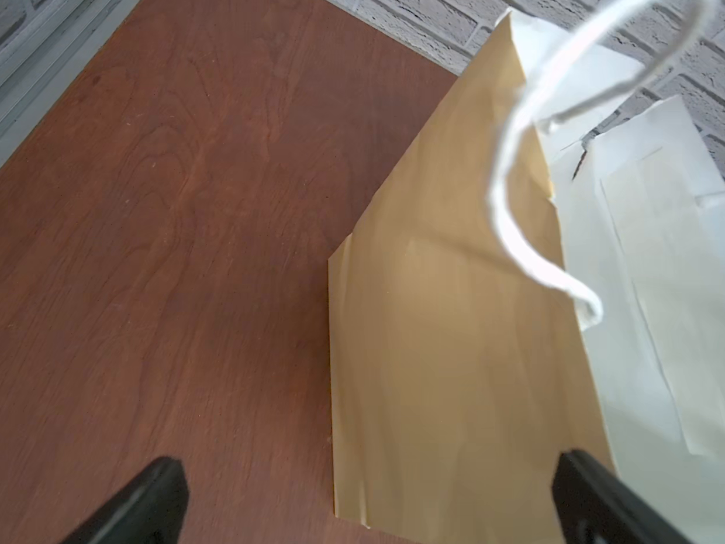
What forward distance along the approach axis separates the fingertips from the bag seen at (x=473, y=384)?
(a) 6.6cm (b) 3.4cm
a
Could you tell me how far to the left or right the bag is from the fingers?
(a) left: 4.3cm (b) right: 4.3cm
b
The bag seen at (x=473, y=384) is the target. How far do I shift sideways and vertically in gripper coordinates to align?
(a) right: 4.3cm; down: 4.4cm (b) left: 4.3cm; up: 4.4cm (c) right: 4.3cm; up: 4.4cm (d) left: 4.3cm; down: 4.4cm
a
